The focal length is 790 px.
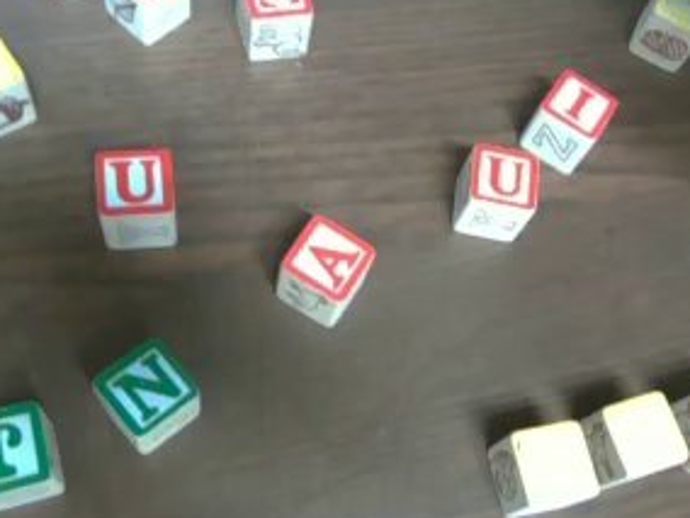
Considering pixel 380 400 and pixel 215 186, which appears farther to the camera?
pixel 215 186

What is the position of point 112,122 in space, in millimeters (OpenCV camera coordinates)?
(-106, -61, 365)

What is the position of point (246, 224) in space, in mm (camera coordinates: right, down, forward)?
(-44, -15, 354)

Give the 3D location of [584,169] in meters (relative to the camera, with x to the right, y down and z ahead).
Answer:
(0.119, -0.044, 0.400)

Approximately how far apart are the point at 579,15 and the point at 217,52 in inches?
7.88

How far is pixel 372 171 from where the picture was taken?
0.377m

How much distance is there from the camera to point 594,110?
0.376 m

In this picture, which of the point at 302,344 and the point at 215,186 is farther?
the point at 215,186

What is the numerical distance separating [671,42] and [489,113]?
109 millimetres

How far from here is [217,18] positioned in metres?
0.401

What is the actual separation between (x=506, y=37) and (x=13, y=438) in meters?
0.312

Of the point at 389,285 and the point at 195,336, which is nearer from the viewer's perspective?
the point at 195,336

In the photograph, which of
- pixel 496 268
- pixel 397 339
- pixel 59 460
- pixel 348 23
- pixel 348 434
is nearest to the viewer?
pixel 59 460

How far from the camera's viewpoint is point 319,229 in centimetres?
32.1

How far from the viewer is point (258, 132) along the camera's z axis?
376 mm

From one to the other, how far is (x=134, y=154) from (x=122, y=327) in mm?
70

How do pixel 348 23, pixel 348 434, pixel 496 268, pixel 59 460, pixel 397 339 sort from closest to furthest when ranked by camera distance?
pixel 59 460
pixel 348 434
pixel 397 339
pixel 496 268
pixel 348 23

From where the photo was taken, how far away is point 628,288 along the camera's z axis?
373 millimetres

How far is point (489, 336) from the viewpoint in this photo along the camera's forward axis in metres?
0.350

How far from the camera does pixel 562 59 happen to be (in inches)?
16.90

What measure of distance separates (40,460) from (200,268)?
0.353ft

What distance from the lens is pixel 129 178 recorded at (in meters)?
0.320

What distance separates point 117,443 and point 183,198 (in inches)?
4.43
